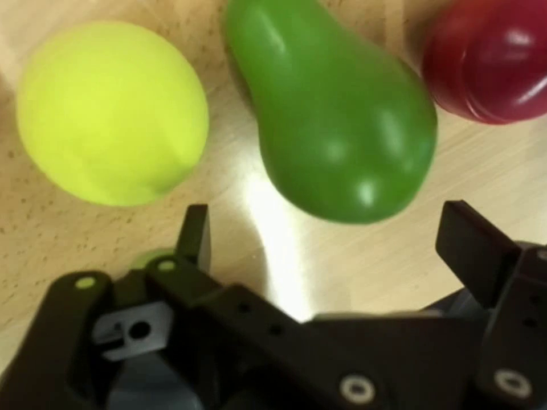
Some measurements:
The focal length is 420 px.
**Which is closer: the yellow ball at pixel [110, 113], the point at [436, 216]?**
the yellow ball at pixel [110, 113]

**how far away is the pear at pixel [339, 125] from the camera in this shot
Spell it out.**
thirteen centimetres

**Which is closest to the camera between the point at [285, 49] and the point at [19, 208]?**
the point at [285, 49]

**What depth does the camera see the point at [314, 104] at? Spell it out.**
fourteen centimetres

